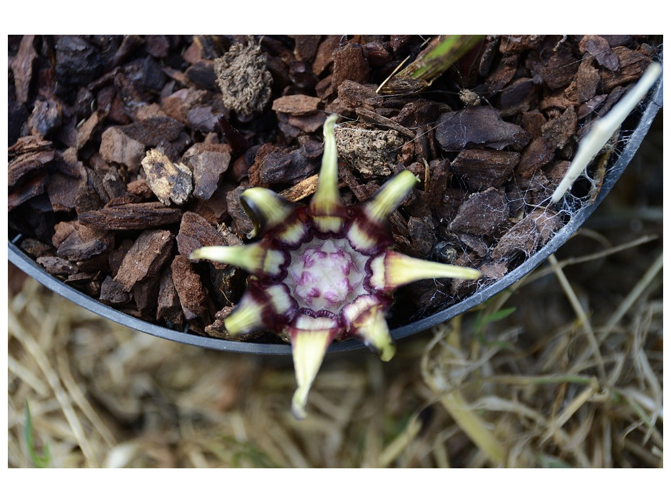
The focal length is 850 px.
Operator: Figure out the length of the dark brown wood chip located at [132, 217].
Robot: 2.0 centimeters.
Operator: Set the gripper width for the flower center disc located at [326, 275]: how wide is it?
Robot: 1.4 centimeters.
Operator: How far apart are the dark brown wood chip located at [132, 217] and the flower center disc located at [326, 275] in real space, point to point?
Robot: 4.0 centimeters.
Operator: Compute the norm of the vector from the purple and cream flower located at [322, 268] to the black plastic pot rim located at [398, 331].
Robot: 1.8 centimeters.
